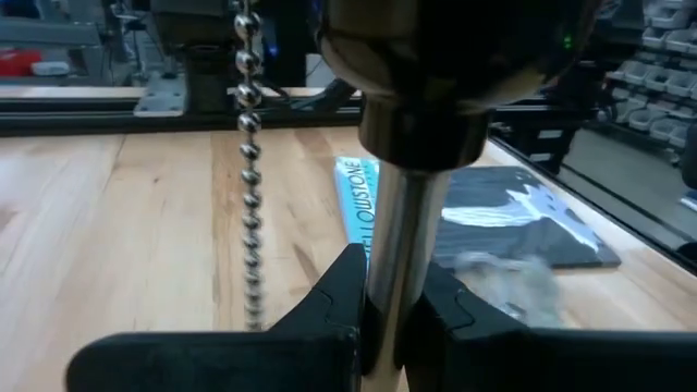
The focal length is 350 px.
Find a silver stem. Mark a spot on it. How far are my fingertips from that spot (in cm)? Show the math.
Where the fingertips would meet: pixel (384, 259), depth ~ 11.0 cm
Silver stem: pixel (412, 191), depth ~ 6.4 cm
Ahead = object depth - fingertip depth = 6.4 - 11.0 = -4.6 cm
Right of the fingertips ~ 0.1 cm
Down from the fingertips ~ -2.0 cm
Straight-line distance = sqrt(ahead**2 + right**2 + down**2) = sqrt((-4.6)**2 + 0.1**2 + (-2.0)**2) = 5.0 cm
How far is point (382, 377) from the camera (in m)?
0.083
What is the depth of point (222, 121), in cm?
42.5
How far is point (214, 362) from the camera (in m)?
0.035
